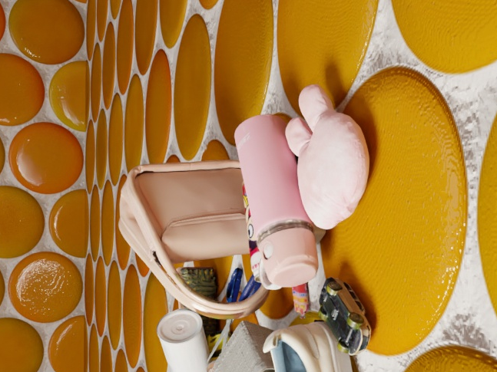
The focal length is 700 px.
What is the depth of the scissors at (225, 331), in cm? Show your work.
Edges: (257, 280), (208, 358)
Real size parallel to the image plane: about 13.4 cm
Size in pixels = sqrt((257 - 208)^2 + (358 - 280)^2) = 92 px
Depth = focal length * real size / size in pixels = 700 * 13.4 / 92 = 102.0 cm
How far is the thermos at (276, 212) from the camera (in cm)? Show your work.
Edges: (257, 115), (294, 286)
Real size parallel to the image plane: about 20.0 cm
Size in pixels = sqrt((294 - 257)^2 + (286 - 115)^2) = 175 px
Depth = focal length * real size / size in pixels = 700 * 20.0 / 175 = 80.0 cm
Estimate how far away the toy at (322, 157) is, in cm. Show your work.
Edges: (312, 84), (345, 220)
Real size parallel to the image plane: about 14.7 cm
Size in pixels = sqrt((345 - 312)^2 + (220 - 84)^2) = 140 px
Depth = focal length * real size / size in pixels = 700 * 14.7 / 140 = 73.5 cm
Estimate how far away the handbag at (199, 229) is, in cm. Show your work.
Edges: (202, 161), (202, 315)
Real size parallel to the image plane: about 20.5 cm
Size in pixels = 315 - 161 = 154 px
Depth = focal length * real size / size in pixels = 700 * 20.5 / 154 = 93.2 cm
